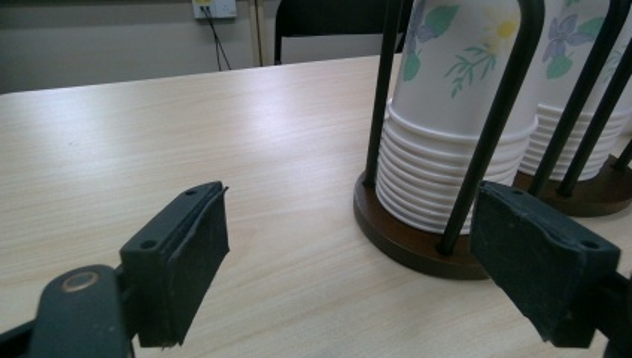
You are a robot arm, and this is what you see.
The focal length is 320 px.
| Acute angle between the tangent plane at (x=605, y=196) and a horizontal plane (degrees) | 3 deg |
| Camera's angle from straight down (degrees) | 56 deg |
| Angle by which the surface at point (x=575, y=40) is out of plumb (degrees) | 8 deg |
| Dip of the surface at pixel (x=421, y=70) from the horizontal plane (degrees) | 87 deg |
